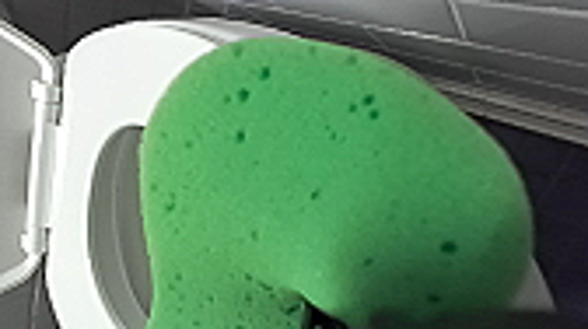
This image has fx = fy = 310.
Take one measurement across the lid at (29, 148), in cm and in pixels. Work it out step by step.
Actual size ≈ 27.5 cm
Edges: (29, 40), (29, 274)
Size in the image = 274 - 40 = 234 px
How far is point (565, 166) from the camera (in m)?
0.42
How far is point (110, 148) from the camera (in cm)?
32.5
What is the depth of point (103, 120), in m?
0.29
